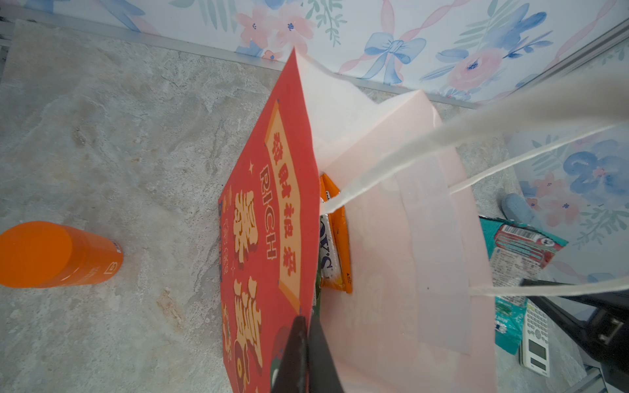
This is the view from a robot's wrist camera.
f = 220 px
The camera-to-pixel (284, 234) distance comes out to 113 mm.
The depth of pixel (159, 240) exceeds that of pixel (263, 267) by 165 mm.
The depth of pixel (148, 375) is 264 mm.
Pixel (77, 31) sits 339 mm from the camera.
